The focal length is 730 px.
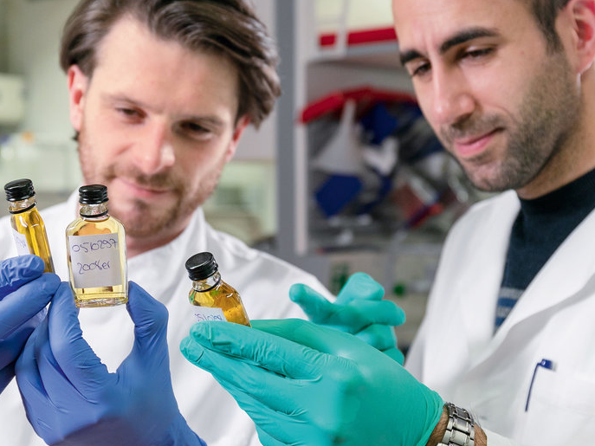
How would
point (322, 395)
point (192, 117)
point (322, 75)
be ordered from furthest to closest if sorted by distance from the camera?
point (322, 75), point (192, 117), point (322, 395)

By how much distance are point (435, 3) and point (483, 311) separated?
0.55 m

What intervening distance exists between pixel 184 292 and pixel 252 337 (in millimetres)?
478

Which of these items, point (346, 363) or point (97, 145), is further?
point (97, 145)

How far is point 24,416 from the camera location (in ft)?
3.63

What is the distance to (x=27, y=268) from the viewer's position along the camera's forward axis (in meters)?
0.79

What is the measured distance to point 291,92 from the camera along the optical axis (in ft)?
7.89

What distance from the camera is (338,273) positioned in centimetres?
238

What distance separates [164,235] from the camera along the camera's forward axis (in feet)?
4.33

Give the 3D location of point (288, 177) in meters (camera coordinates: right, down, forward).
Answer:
(-0.03, -0.15, 2.45)

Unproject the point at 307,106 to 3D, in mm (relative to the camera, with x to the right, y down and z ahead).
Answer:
(31, -377, 2368)

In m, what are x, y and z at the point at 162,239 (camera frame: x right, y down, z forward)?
(-0.25, 0.03, 1.33)

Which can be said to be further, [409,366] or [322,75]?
[322,75]

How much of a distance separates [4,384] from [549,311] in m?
0.82

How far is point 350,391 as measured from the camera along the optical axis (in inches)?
30.9

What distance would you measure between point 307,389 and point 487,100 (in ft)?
2.10

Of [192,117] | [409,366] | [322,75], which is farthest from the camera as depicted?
[322,75]

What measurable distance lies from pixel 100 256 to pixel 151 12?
58cm

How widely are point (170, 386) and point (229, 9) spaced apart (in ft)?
2.26

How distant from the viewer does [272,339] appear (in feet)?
2.69

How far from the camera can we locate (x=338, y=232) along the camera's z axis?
252 cm

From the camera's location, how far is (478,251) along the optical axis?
1.47m

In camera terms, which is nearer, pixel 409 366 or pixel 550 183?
pixel 550 183
